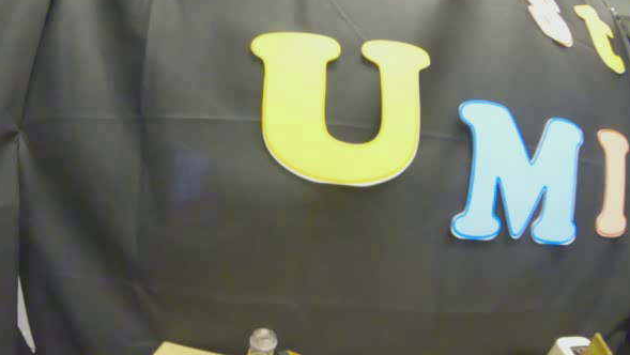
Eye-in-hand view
Which is more close to camera, the spot at 54,179 or the bottle at 261,351? Tell me briefly.
Answer: The bottle at 261,351, it seems.
For this image, determine the depth of the spot at 388,70. Tell me briefly.
Answer: Roughly 652 mm.
For this image, determine the depth of the spot at 141,234. Tell me briefly.
Answer: 637 mm from the camera.
Camera-to-spot at 127,215 range? Tell me briefly.
Answer: That's 631 mm.
What distance is the spot at 2,112 from the camera at? Tell me briefly.
Answer: Somewhere near 514 mm.
Measure how far the spot at 388,70 and the spot at 331,253 are from each other. Tell me briefly.
Answer: Around 428 mm.
